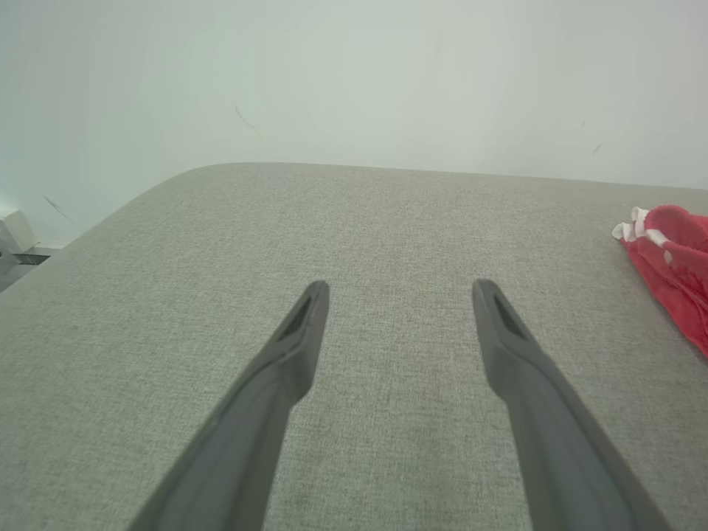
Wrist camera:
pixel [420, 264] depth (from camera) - 26.3 centimetres.
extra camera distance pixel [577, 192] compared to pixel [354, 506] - 21.8 centimetres.
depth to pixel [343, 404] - 18.4 centimetres.
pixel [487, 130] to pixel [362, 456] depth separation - 40.6 centimetres.
